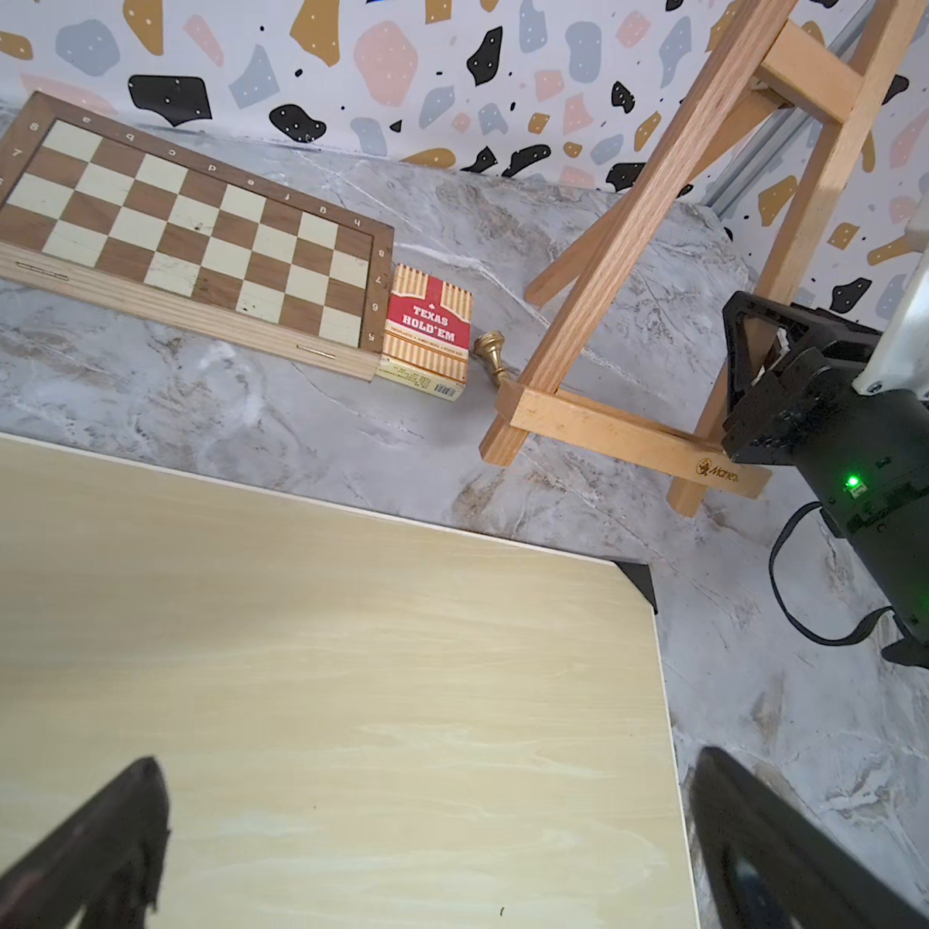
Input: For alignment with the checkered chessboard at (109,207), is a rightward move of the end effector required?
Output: no
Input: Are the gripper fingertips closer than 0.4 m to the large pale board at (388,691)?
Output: yes
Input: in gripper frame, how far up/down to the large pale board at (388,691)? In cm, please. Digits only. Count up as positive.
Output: -13.4
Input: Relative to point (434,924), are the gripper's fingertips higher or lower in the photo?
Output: higher
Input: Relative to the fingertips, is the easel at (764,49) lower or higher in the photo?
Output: higher
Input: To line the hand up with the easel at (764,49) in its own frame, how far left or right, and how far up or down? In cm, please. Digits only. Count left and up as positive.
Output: -15.1, 14.6
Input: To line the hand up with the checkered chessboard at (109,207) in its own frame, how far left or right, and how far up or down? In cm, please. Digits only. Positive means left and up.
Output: 19.2, 8.5
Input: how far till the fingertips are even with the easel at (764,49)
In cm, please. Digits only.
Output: 23.4
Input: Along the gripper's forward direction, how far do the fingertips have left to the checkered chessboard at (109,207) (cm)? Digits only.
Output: 28.4
